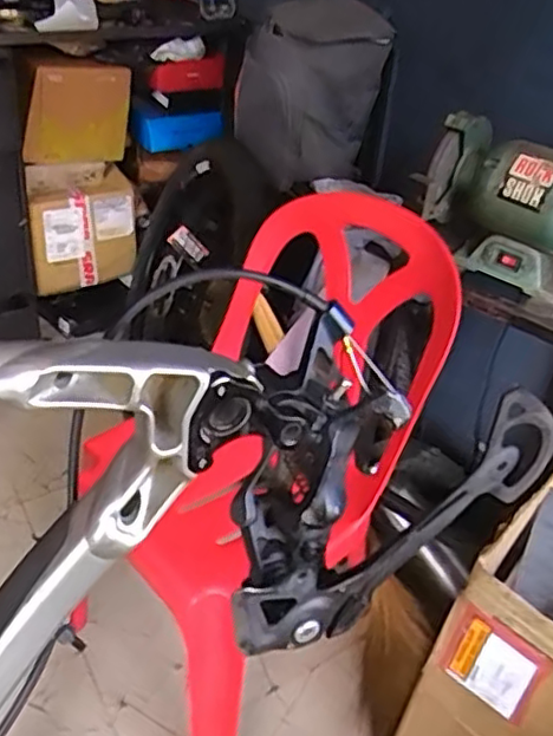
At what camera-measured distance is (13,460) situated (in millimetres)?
1620

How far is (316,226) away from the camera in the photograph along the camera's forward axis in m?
1.134

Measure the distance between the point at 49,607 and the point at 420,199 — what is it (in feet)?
2.948

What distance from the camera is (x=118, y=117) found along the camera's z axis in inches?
66.50

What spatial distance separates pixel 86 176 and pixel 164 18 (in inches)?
17.14

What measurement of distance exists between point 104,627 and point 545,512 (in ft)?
2.601

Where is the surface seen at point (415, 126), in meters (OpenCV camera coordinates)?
(0.268, -0.467, 1.338)

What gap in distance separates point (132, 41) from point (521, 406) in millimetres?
1593

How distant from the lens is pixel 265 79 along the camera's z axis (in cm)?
127.8

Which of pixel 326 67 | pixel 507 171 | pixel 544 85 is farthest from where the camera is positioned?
pixel 326 67

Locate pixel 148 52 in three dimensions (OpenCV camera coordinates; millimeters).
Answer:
(-314, -771, 1641)

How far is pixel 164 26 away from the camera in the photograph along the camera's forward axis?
154.4 centimetres

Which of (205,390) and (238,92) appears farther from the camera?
(238,92)

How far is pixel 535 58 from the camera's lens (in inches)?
44.68

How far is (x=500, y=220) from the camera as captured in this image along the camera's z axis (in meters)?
1.011

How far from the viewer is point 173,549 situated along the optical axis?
98.7 centimetres

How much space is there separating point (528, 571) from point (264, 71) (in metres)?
0.943

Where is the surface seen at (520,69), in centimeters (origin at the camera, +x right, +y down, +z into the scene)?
(41.7, -51.2, 118.2)

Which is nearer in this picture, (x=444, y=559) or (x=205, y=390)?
(x=205, y=390)

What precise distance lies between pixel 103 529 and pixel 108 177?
65.94 inches

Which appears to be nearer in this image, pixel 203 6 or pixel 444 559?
pixel 444 559

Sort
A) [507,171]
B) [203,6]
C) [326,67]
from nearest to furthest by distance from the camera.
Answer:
1. [507,171]
2. [326,67]
3. [203,6]

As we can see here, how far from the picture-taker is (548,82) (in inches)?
44.67
